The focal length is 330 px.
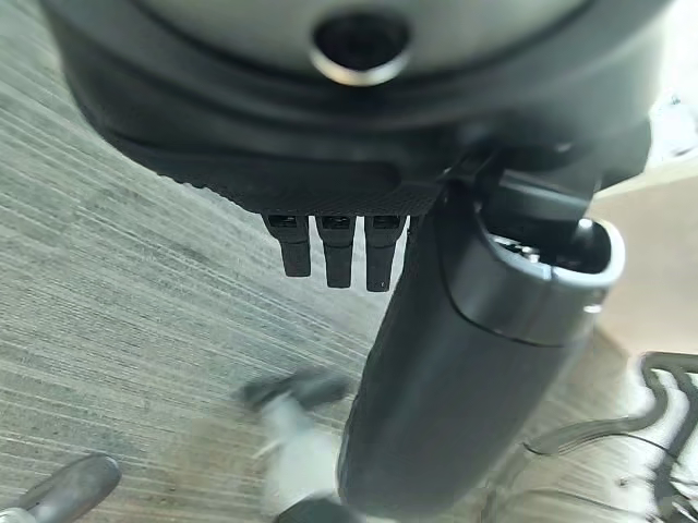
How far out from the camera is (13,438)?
477mm

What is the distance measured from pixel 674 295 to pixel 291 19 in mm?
1285

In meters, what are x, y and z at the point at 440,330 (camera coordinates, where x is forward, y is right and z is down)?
(0.068, 0.015, 0.011)

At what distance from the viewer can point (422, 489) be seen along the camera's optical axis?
0.088 metres

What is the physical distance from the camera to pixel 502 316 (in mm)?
62

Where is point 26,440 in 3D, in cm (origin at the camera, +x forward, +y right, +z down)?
(48.6, -51.3, 25.0)

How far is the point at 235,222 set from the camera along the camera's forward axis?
64.9 centimetres

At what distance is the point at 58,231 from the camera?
512mm

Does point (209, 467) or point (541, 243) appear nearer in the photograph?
point (541, 243)

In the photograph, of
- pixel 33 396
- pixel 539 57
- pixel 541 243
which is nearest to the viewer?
pixel 539 57

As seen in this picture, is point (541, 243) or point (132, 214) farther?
point (132, 214)

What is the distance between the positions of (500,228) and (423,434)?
0.169 feet

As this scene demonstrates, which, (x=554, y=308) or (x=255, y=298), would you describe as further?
(x=255, y=298)

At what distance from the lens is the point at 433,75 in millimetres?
46

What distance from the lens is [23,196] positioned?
49.0 centimetres

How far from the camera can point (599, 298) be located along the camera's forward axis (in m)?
0.061

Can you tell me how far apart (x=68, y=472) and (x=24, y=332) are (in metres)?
0.228

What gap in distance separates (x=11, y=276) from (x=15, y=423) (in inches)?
8.65

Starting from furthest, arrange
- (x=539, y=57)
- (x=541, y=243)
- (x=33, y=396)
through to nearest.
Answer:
(x=33, y=396) → (x=541, y=243) → (x=539, y=57)

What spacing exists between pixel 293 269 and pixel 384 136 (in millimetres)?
129

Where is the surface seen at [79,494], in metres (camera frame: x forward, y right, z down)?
(0.507, -0.450, 0.342)

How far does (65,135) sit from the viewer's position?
0.519 metres

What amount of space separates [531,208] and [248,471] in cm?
76.2
